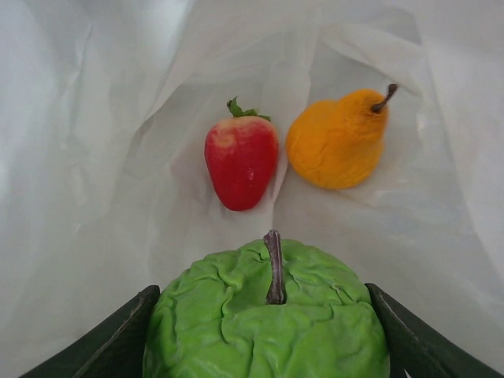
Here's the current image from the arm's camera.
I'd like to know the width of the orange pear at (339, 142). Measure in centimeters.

6.9 centimeters

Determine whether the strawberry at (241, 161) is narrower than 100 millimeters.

Yes

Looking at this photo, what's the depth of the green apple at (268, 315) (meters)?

0.074 meters

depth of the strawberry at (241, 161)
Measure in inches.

8.8 inches

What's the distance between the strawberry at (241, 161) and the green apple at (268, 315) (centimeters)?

15.8 centimeters

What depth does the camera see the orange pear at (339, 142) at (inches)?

7.8 inches

